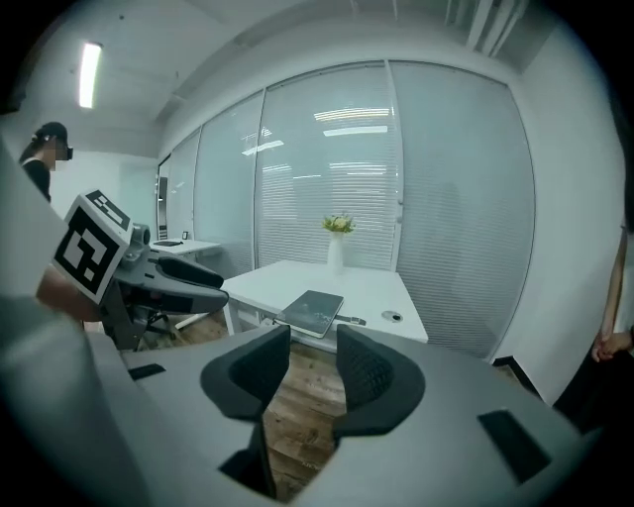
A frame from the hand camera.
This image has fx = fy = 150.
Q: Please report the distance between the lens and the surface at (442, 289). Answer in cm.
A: about 75.2 cm
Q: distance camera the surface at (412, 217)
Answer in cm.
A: about 77.1 cm
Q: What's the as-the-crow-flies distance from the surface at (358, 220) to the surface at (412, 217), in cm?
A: about 32.3 cm
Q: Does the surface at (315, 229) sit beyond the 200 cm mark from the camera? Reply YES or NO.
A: NO
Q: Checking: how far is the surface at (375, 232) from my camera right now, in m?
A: about 0.856 m
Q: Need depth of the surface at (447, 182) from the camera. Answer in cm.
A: about 65.9 cm
